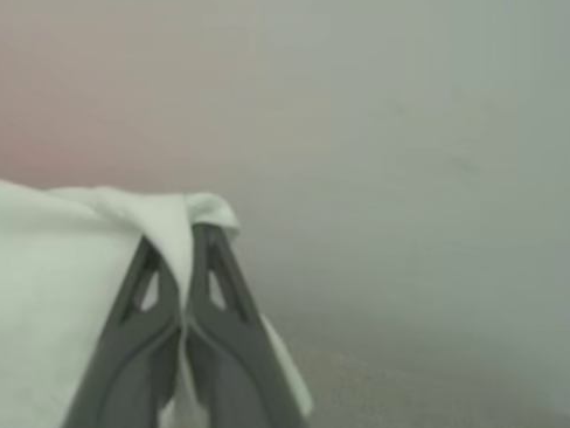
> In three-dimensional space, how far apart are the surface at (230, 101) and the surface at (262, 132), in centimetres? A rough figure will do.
about 3 centimetres
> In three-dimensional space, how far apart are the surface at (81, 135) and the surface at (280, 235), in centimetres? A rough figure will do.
about 18 centimetres
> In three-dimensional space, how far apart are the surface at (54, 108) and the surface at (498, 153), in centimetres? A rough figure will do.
about 32 centimetres
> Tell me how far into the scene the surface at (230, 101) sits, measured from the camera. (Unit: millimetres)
about 408 millimetres
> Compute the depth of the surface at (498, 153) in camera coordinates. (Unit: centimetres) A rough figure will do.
about 42 centimetres
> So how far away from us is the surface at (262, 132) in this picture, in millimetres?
about 421 millimetres
